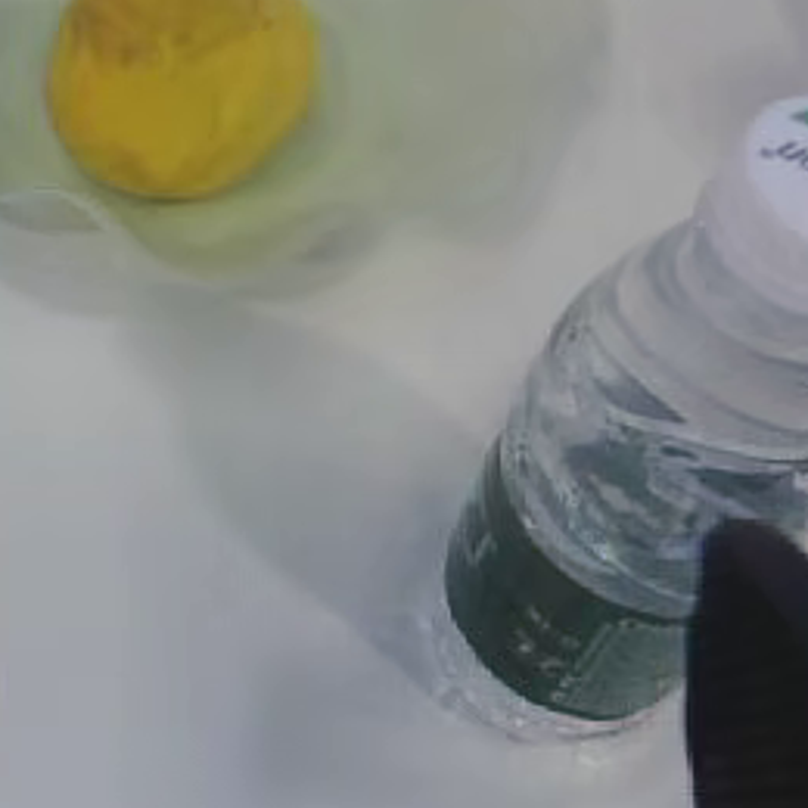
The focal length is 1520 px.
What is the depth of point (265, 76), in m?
0.40
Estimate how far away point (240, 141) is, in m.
0.40
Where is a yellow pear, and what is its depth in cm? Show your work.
Location: (188, 60)
Edge pixels: (68, 10), (294, 122)
Apparent span = √((294 − 68)² + (122 − 10)²) = 252 px
Physical span ≈ 6.6 cm
Depth = focal length × physical span / apparent span = 1520 × 6.6 / 252 = 39.8 cm
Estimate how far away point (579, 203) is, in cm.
44.7
